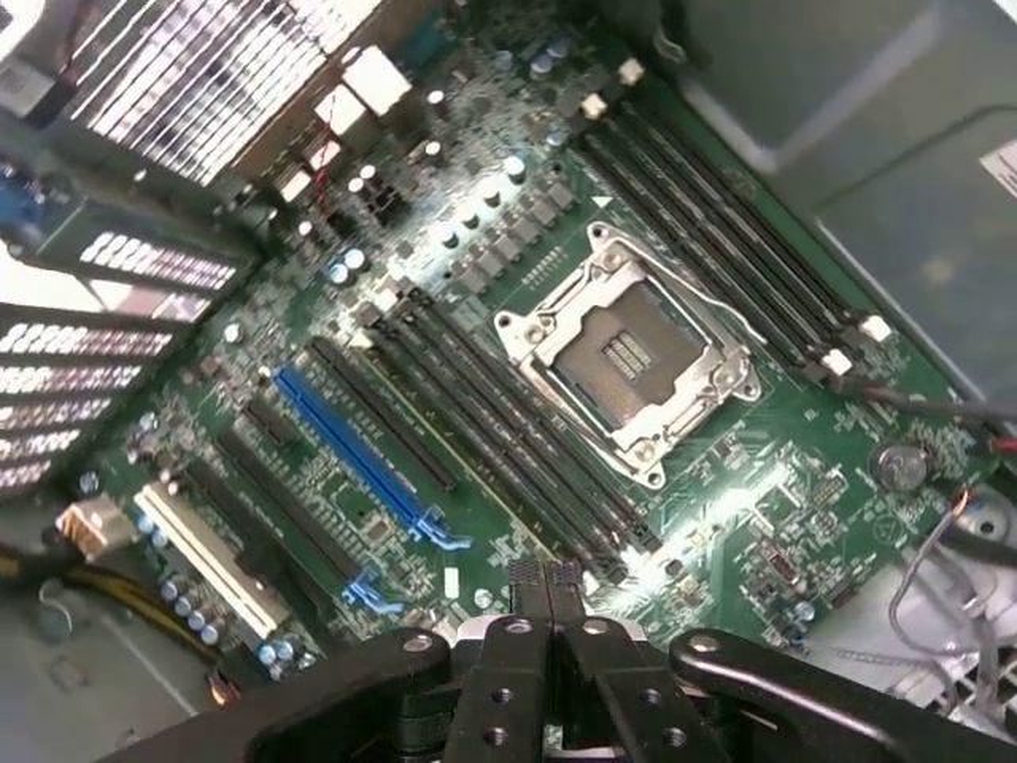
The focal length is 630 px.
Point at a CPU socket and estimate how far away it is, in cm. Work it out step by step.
Position in the image: (626, 348)
Edges: (565, 278), (702, 422)
Size in pixels = √((702 − 565)² + (422 − 278)²) = 199 px
Actual size ≈ 8.5 cm
Distance = focal length × actual size ÷ size in pixels = 630 × 8.5 ÷ 199 = 26.9 cm
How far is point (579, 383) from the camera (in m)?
0.27
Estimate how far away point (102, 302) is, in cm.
21.8
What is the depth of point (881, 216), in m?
0.22
